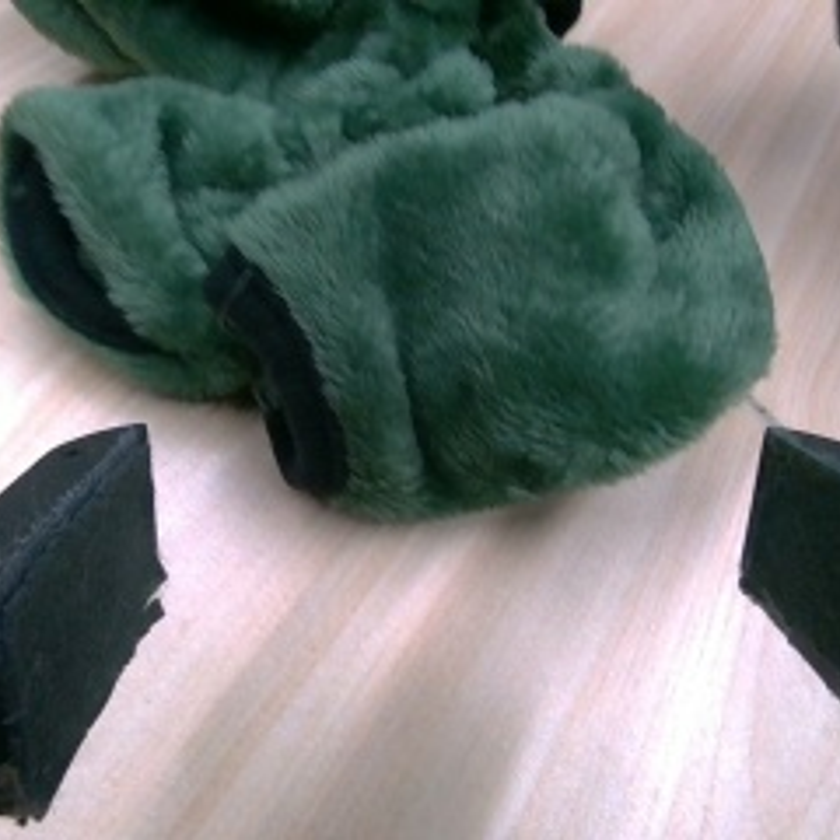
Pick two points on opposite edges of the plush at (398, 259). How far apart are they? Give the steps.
Physical size ≈ 13.7 cm
Endpoints: (8, 259), (761, 259)
Size in pixels = 761 − 8 = 753 px
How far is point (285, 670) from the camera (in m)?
0.132
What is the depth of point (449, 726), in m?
0.131
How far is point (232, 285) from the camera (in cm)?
12.2
